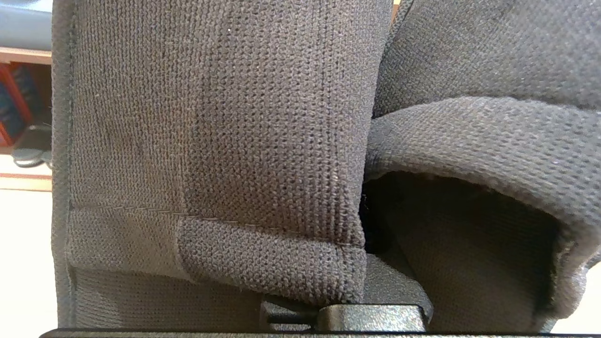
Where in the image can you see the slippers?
(281, 140)

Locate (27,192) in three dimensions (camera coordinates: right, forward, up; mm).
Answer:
(-806, 883, -70)

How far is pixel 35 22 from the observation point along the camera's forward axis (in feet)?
1.993

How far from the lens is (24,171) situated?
847 millimetres

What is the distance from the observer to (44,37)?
622 millimetres

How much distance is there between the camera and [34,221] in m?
0.818

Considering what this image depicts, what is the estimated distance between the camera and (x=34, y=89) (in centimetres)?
98.3

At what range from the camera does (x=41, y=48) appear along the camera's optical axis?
2.084ft

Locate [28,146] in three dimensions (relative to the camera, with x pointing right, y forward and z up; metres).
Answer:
(-0.797, 0.875, 0.067)

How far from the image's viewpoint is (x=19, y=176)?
2.773 ft

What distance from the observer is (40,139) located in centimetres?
89.5
